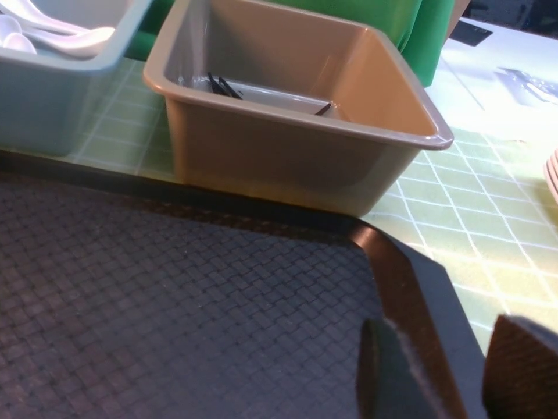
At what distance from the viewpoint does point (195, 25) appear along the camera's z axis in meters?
0.560

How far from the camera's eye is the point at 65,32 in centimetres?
56.9

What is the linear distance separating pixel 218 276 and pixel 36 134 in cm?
18.5

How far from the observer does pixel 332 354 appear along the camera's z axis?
0.295 m

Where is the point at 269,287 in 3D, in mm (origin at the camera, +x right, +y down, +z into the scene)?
(-6, 49, 331)

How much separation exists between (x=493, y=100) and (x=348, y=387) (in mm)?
622

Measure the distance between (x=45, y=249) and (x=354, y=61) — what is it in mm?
399

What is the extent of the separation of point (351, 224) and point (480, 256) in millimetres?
110

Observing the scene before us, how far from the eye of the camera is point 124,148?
17.54 inches

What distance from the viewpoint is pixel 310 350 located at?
294 millimetres

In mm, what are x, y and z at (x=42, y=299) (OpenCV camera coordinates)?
(-130, 50, 285)

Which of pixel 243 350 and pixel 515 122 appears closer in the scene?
pixel 243 350

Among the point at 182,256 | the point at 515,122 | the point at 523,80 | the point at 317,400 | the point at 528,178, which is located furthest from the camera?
the point at 523,80

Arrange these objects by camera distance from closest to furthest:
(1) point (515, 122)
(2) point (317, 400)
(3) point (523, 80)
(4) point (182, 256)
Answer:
(2) point (317, 400) → (4) point (182, 256) → (1) point (515, 122) → (3) point (523, 80)

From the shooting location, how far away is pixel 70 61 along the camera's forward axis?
1.157 ft

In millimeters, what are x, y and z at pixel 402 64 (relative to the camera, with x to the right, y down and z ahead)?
(112, -131, 488)

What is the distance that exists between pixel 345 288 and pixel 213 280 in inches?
3.39

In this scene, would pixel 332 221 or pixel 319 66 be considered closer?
pixel 332 221

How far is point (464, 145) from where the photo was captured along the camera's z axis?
24.24 inches

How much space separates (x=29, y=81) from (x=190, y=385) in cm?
23.3

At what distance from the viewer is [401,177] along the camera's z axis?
20.18 inches

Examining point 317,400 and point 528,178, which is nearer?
point 317,400

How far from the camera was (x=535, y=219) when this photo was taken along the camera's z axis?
49.2 centimetres
